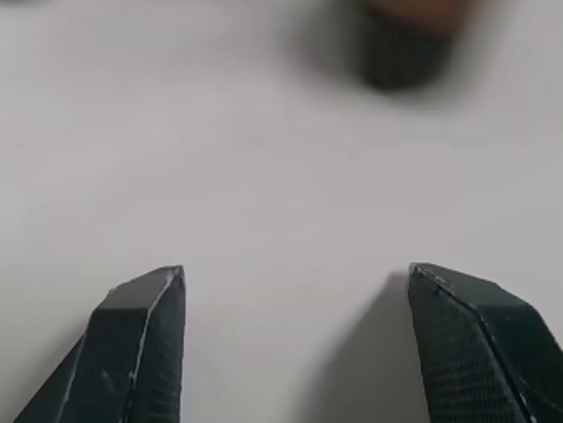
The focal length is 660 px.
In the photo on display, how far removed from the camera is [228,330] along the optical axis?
101 mm

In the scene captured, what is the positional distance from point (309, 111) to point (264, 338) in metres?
0.046

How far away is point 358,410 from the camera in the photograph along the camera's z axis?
0.094 m

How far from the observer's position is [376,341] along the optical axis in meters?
0.099

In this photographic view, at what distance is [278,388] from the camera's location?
0.096m

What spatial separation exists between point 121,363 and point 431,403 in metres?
0.043

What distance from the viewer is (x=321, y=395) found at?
9.6 cm

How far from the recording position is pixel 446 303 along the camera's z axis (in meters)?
0.091

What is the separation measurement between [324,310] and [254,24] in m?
0.065

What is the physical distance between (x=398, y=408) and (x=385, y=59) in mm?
65

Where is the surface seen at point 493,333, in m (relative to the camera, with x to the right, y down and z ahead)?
(0.025, 0.014, 0.078)

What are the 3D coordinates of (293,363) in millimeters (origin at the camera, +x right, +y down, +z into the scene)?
(2, 23, 98)

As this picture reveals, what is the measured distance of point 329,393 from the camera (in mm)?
96

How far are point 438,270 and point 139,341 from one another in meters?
0.046

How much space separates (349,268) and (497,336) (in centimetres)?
3.2

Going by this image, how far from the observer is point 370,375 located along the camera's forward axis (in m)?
0.097

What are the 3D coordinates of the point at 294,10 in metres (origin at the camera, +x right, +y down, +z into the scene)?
(0.003, -0.042, 0.139)

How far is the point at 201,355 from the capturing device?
0.098 metres
